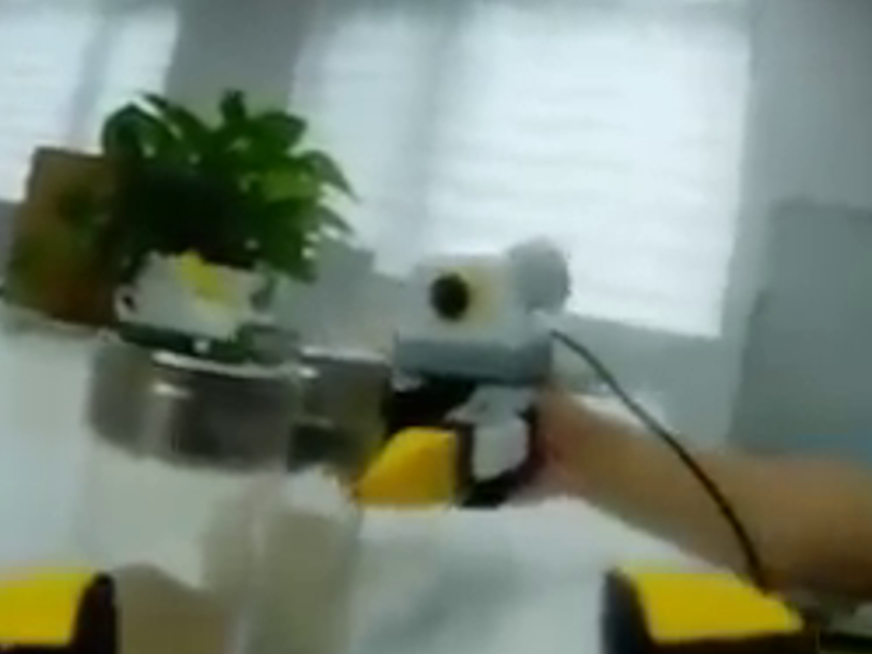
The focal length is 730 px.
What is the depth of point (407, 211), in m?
2.598
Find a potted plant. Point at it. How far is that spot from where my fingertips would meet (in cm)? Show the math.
Where the fingertips would meet: pixel (350, 537), depth ≈ 12.4 cm
Potted plant: pixel (215, 204), depth ≈ 95.4 cm
Ahead = object depth − fingertip depth = 95.4 − 12.4 = 83.0 cm
Right of the fingertips ≈ -19.6 cm
Down from the fingertips ≈ -11.8 cm
Total distance = √(ahead² + right² + down²) = √(83.0² + (-19.6)² + (-11.8)²) = 86.1 cm
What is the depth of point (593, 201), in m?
2.356
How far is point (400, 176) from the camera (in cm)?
262.7
